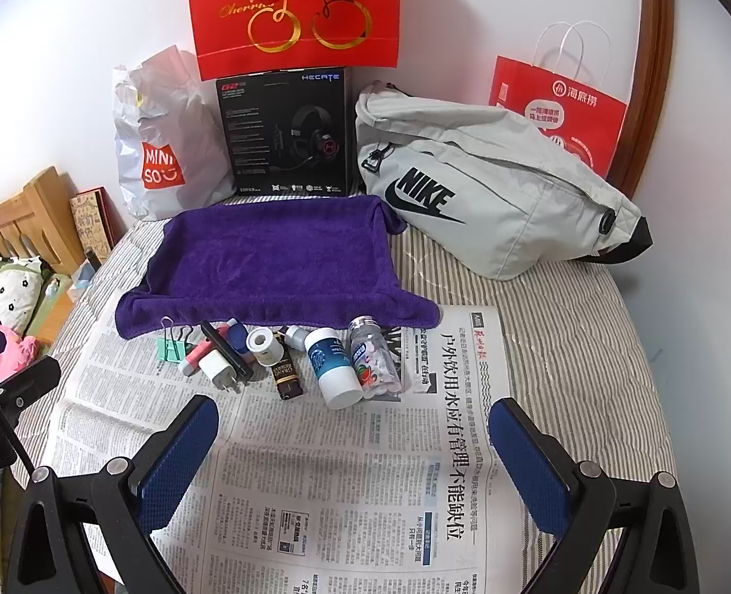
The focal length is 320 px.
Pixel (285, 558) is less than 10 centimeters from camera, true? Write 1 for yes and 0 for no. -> 0
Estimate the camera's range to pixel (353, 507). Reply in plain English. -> From the look of it, pixel (353, 507) is 22.4 centimeters from the camera.
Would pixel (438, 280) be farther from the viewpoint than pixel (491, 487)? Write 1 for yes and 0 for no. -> 1
